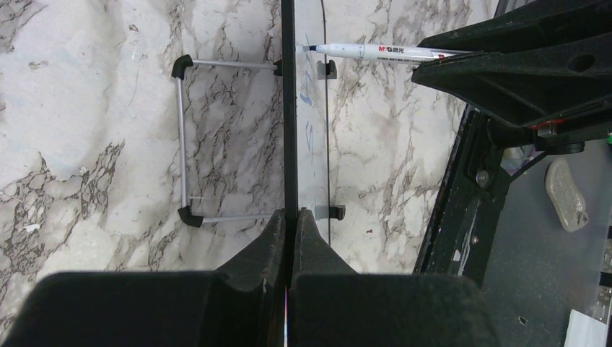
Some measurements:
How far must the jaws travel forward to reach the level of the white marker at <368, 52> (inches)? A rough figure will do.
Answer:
4 in more.
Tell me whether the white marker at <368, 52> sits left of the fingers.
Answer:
Nope
